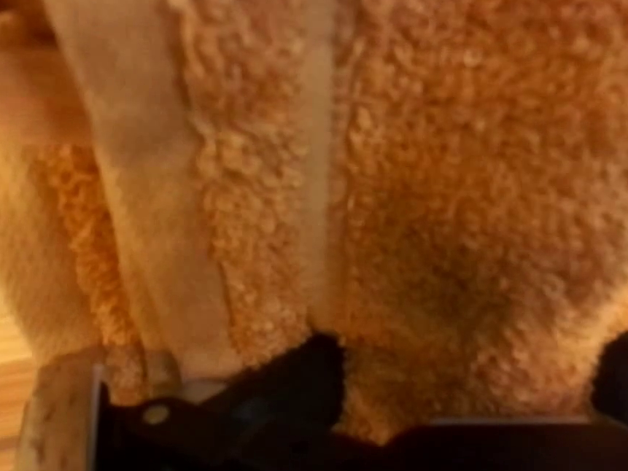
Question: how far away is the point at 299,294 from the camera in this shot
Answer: approximately 11.2 centimetres

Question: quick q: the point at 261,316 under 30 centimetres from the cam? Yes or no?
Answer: yes

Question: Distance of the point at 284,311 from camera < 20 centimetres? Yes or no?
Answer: yes

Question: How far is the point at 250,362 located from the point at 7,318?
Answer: approximately 5.5 centimetres

